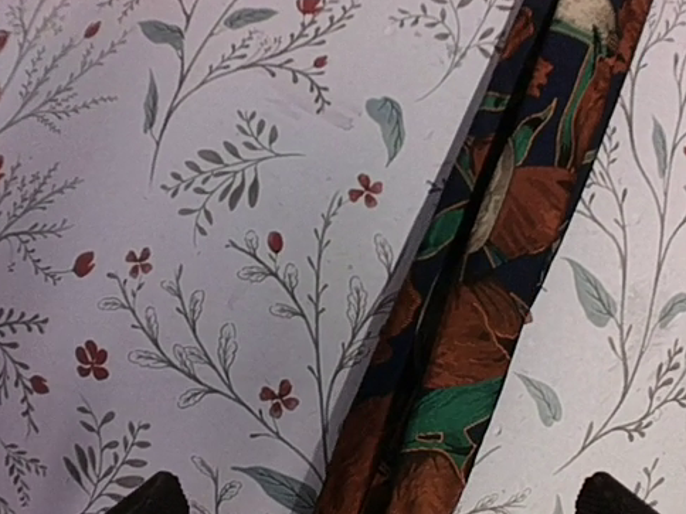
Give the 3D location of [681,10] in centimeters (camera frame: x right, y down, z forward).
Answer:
(17.2, -13.0, 18.4)

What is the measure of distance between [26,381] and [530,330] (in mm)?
211

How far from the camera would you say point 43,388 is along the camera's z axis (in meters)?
0.176

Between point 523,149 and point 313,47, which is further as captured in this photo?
point 313,47

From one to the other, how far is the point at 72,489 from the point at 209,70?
0.616 ft

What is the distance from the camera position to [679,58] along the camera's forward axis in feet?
0.595

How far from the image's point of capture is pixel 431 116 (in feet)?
0.595

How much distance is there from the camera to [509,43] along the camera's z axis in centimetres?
18.0

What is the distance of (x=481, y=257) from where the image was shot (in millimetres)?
161

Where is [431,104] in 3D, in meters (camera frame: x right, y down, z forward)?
(0.034, -0.061, 0.182)

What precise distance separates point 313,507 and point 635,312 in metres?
0.150

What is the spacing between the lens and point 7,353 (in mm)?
178

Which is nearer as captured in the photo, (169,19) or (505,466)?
(505,466)

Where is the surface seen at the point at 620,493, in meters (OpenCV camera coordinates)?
(0.052, 0.046, 0.074)

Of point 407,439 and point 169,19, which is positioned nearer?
point 407,439

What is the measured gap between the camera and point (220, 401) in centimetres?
17.3

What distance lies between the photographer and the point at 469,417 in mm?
157

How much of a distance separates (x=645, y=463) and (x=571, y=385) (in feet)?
0.177

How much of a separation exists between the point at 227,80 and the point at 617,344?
0.627 ft

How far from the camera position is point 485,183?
167mm

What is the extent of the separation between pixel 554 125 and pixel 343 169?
0.082 m
